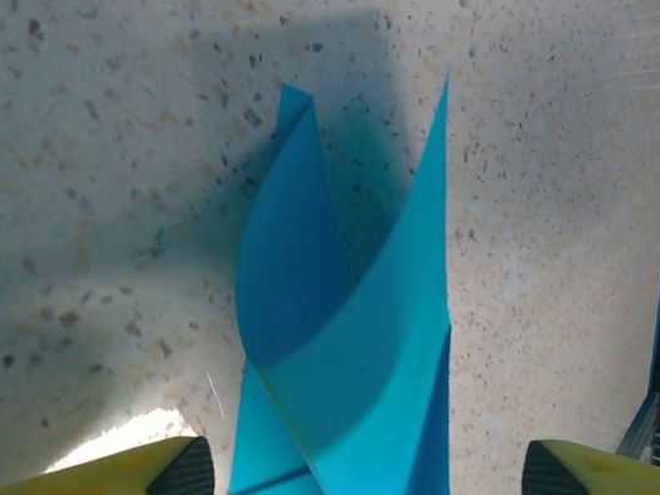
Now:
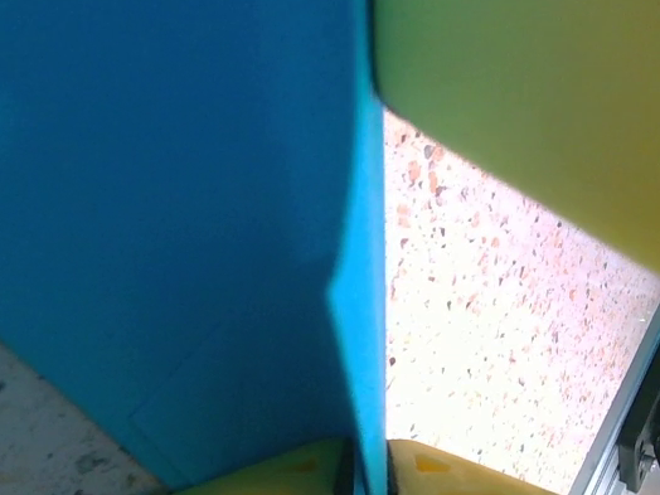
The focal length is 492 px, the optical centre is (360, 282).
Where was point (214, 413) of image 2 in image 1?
out of view
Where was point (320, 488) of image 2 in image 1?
on the gripper
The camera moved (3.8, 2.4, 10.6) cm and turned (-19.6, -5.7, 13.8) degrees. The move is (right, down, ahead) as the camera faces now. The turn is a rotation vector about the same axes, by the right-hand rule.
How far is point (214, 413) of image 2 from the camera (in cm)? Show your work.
Match in image 1: out of view, so can't triangulate
Depth ≈ 7.2 cm
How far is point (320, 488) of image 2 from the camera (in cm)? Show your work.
Match in image 1: it moves with the camera, so can't triangulate
Depth ≈ 6.9 cm
